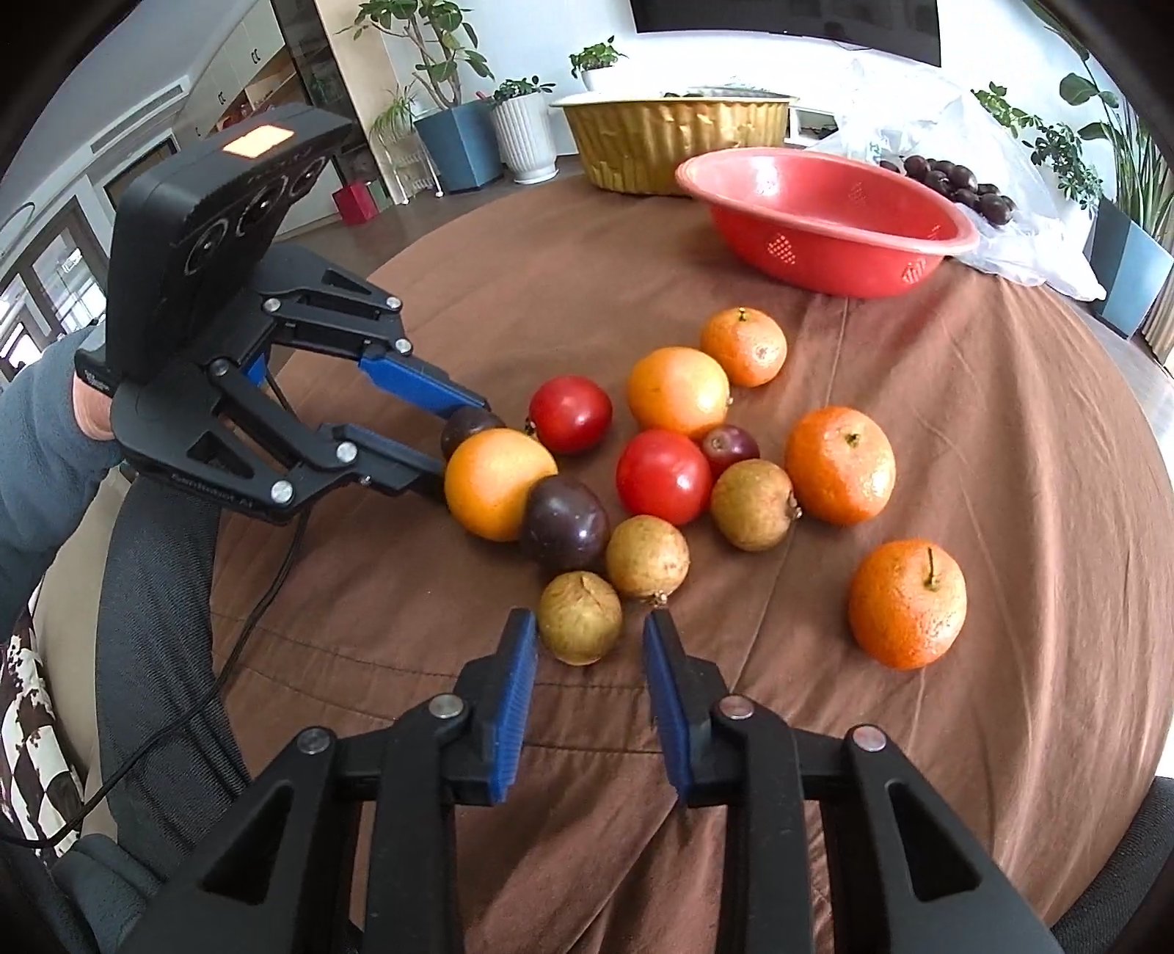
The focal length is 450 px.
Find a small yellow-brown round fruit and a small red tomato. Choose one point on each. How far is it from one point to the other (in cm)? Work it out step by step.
Small yellow-brown round fruit: pixel (580, 614), depth ≈ 11.8 cm
Small red tomato: pixel (662, 472), depth ≈ 13.6 cm
Difference across the image ≈ 4.6 cm
Depth difference = 13.6 − 11.8 = 1.8 cm
Distance = √(difference across the image² + depth difference²) = √(4.6² + 1.8²) = 4.9 cm
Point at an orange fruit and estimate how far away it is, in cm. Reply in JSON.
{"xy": [907, 597], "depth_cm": 9.7}
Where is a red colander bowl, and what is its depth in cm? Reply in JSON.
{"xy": [821, 223], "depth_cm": 15.5}
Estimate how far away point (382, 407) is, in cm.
22.1
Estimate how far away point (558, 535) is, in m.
0.127
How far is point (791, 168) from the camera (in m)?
0.247
